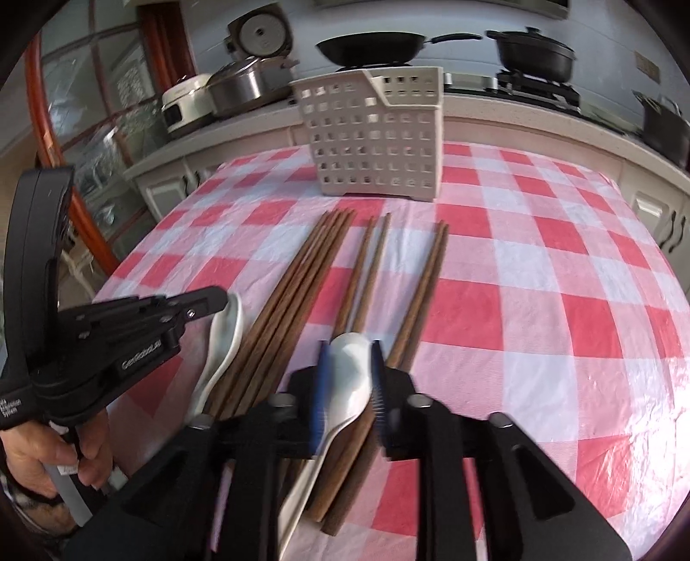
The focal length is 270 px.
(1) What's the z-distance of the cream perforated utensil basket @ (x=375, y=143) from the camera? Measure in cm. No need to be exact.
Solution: 24 centimetres
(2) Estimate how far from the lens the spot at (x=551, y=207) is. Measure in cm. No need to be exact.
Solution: 24 centimetres
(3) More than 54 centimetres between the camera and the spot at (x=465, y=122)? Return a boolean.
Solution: false
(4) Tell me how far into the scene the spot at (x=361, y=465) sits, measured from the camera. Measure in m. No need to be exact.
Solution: 0.11 metres
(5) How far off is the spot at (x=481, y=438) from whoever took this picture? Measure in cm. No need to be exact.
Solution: 6 centimetres
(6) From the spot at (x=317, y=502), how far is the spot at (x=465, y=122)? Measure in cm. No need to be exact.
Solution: 54 centimetres
